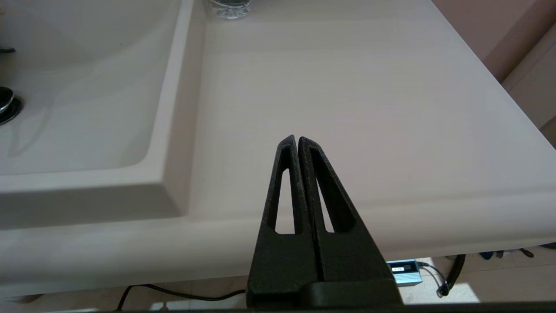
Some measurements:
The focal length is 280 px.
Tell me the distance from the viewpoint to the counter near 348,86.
33.6 cm.
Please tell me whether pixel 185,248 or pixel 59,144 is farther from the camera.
Pixel 59,144.
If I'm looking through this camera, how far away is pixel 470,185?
25.9 cm.
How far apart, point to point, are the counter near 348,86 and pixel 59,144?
35.5 cm.
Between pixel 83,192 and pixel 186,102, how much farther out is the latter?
8.0 cm.
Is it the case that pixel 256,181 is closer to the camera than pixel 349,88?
Yes.
